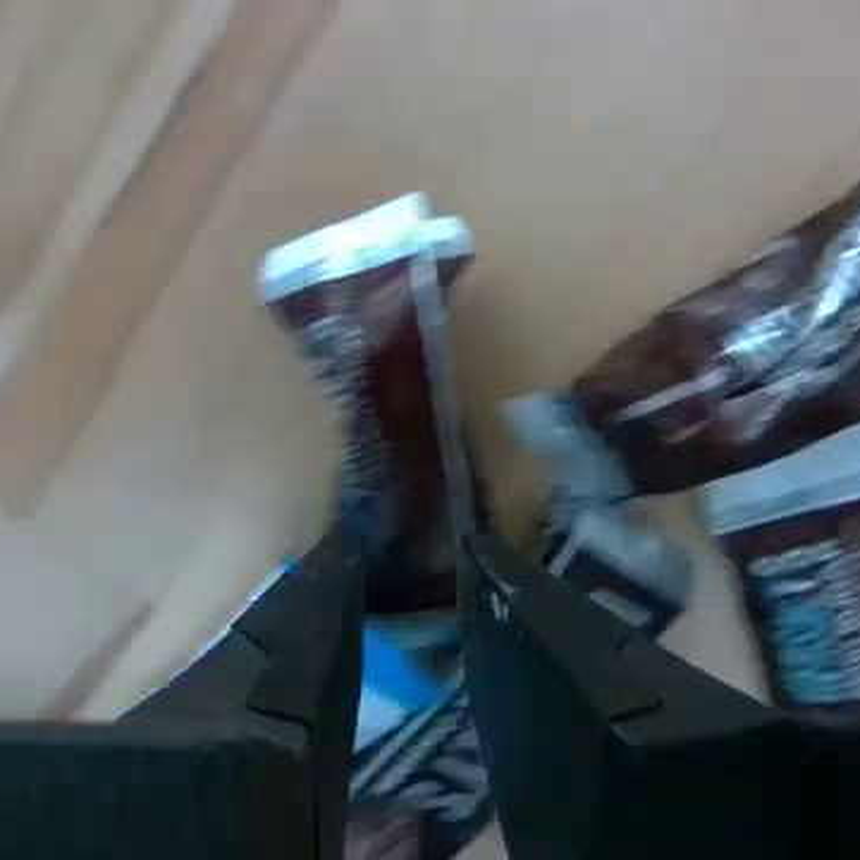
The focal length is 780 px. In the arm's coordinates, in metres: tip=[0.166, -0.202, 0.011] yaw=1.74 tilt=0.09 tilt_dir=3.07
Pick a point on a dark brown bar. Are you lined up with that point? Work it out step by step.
Dark brown bar: at (378, 431)
Going straight down, the gripper lands at: (416, 563)
Error right in the image ≈ -0.006 m
Error up in the image ≈ 0.020 m
Image right, in the arm's axes = (cos(yaw), sin(yaw)) = (cos(1.74), sin(1.74)) = (-0.168, 0.986)
Image up, in the arm's axes = (-sin(yaw), cos(yaw)) = (-0.986, -0.168)
Move = error right × image right + error up × image up = -0.006 × (-0.168, 0.986) + 0.020 × (-0.986, -0.168) = (-0.019, -0.009) m
Goal = tip + move = (0.166, -0.202) + (-0.019, -0.009) = (0.147, -0.211) m
Distance to move = √((-0.019)² + (-0.009)²) = 0.021 m
Lined up (within 0.02 m)? 0.021 ≥ 0.02, so no
